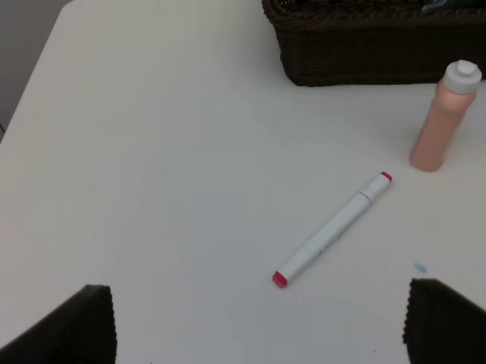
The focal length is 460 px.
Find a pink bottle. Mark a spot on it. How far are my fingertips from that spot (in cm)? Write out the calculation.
Where the fingertips would meet: at (259, 296), depth ≈ 12.4 cm
Pink bottle: at (444, 117), depth ≈ 37.3 cm
Ahead = object depth - fingertip depth = 37.3 - 12.4 = 24.9 cm
Right of the fingertips ≈ 15.5 cm
Down from the fingertips ≈ -8.5 cm
Total distance = sqrt(ahead^2 + right^2 + down^2) = sqrt(24.9^2 + 15.5^2 + (-8.5)^2) = 30.5 cm
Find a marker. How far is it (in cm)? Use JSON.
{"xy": [333, 230], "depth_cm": 38.4}
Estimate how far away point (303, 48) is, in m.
0.453
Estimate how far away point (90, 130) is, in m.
0.484
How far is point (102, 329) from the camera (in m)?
0.113
